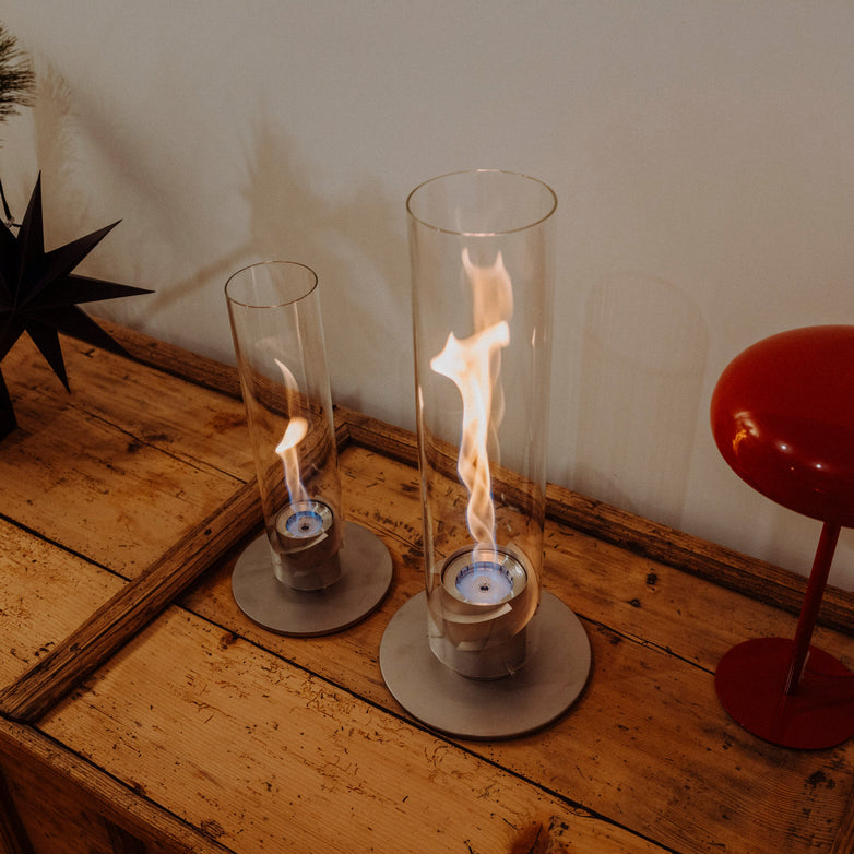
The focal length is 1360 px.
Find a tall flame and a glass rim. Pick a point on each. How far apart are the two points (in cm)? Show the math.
Tall flame: at (481, 389), depth ≈ 121.0 cm
Glass rim: at (482, 233), depth ≈ 115.6 cm
Offset in the image plane ≈ 13.2 cm
Depth offset = 121.0 - 115.6 = 5.4 cm
Straight-line distance = √(offset in the image plane² + depth offset²) = √(13.2² + 5.4²) = 14.3 cm
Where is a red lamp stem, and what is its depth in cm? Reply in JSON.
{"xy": [811, 603], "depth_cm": 123.3}
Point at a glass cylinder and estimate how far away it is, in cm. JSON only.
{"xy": [481, 406], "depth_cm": 122.4}
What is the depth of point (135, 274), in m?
1.85
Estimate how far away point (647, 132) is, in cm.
127.5
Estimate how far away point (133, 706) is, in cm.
130.5
